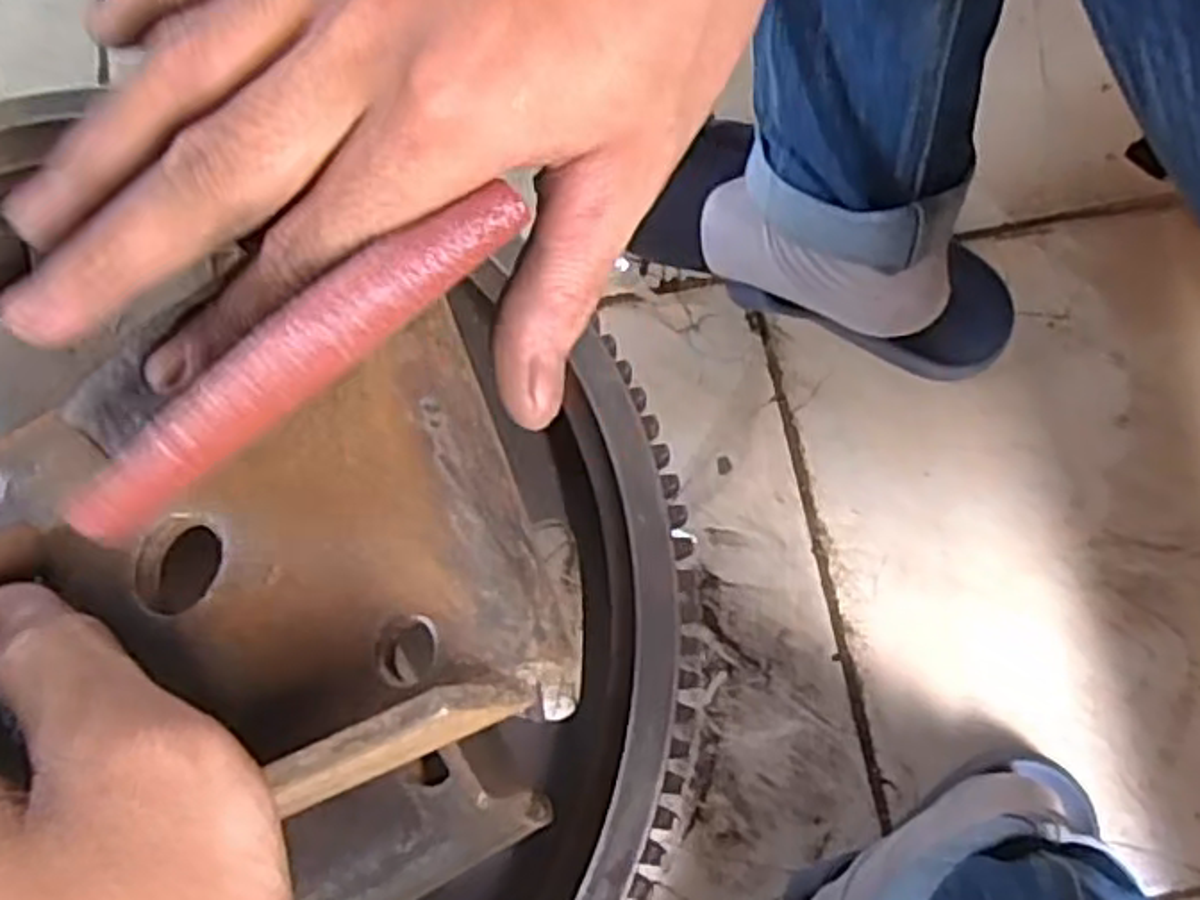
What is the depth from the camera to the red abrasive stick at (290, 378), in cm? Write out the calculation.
Edge pixels: (70, 528), (510, 188)
True span across the line of sight ≈ 10.3 cm
Span in pixels = √((510 - 70)² + (528 - 188)²) = 556 px
Focal length ≈ 1000 px
Depth = focal length · true span / span in pixels = 1000 · 10.3 / 556 = 18.5 cm
